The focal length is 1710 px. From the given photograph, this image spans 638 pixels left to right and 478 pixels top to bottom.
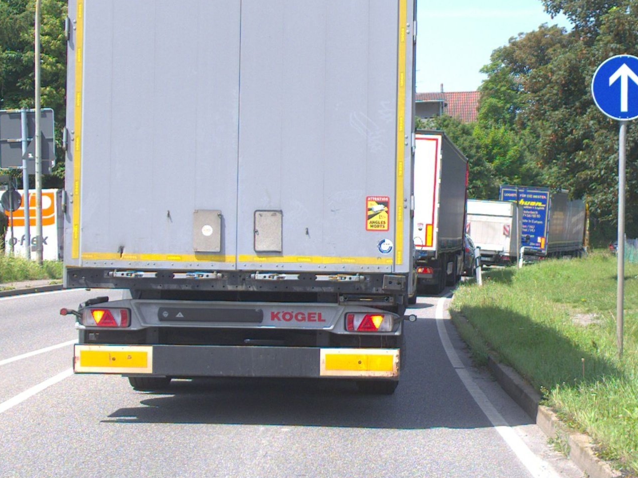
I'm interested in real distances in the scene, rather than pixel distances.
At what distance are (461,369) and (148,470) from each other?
27.2ft

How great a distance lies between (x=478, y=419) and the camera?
1357 cm

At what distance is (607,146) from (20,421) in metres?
38.2

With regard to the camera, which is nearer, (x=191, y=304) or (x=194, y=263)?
(x=194, y=263)

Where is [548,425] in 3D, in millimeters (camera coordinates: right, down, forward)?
(1757, 1414, 13121)

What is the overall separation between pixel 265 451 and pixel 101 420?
1.94 metres

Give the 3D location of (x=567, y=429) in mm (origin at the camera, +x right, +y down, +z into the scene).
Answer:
(1625, 1243, 11235)

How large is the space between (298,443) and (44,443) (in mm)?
1754

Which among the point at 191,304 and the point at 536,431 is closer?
the point at 536,431

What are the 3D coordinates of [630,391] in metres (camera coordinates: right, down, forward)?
(2.36, 1.15, 12.99)

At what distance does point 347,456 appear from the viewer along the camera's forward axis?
36.9 ft

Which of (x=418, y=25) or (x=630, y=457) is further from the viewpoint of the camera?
(x=418, y=25)

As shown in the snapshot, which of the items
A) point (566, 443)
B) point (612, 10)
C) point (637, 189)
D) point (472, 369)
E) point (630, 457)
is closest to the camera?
point (630, 457)

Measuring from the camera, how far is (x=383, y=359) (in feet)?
40.9

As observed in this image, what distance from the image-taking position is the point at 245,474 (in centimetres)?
1031

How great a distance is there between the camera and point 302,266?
1232 cm

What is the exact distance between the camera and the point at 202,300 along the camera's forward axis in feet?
48.7

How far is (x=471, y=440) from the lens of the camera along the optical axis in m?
12.1

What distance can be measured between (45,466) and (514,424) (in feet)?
13.6

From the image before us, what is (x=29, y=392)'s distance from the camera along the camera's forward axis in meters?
15.0

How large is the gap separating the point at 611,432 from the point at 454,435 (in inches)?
71.1

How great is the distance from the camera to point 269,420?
1282 cm

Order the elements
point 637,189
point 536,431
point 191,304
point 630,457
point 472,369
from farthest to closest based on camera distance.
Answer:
point 637,189 → point 472,369 → point 191,304 → point 536,431 → point 630,457
